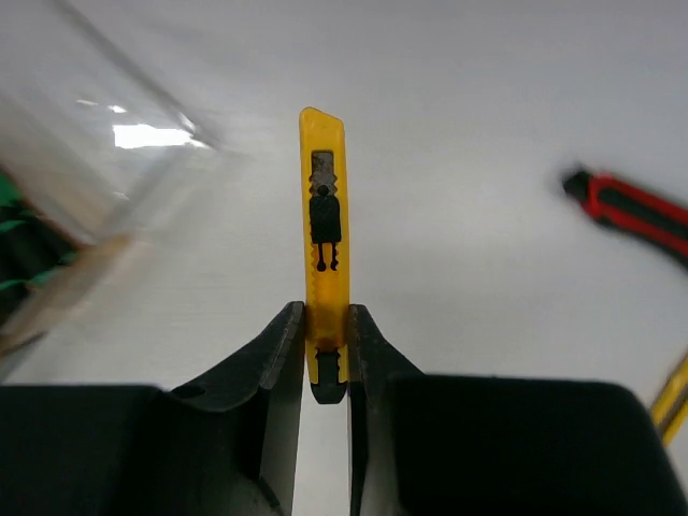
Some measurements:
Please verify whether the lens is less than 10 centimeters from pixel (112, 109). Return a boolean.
False
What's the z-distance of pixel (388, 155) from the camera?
Around 25.7 centimeters.
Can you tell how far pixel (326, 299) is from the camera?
Roughly 13.9 centimeters.
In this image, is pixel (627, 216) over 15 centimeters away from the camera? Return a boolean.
True
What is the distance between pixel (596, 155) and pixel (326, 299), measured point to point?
Best guess: 22.2 centimeters.
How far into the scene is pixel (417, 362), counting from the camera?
Approximately 28.0 centimeters.
